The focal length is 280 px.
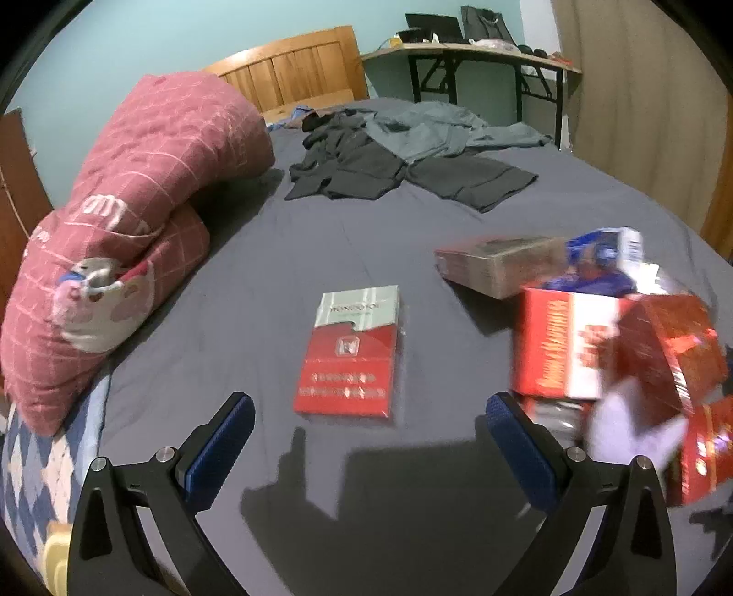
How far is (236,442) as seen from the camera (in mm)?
86

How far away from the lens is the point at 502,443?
91 mm

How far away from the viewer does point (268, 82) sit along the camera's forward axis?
3.245ft

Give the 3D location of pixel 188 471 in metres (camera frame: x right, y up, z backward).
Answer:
(-0.049, -0.040, -0.057)

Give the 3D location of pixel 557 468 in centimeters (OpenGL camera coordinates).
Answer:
(5.0, -4.0, -5.8)

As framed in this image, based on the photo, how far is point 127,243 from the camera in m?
0.201

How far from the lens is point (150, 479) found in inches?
1.96

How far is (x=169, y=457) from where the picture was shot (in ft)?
0.197

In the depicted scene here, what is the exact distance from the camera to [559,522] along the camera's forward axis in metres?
0.040

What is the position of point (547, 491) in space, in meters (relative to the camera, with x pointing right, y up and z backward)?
(0.047, -0.046, -0.056)

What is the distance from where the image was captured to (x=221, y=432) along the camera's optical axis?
0.254 ft

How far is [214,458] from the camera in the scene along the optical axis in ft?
0.229
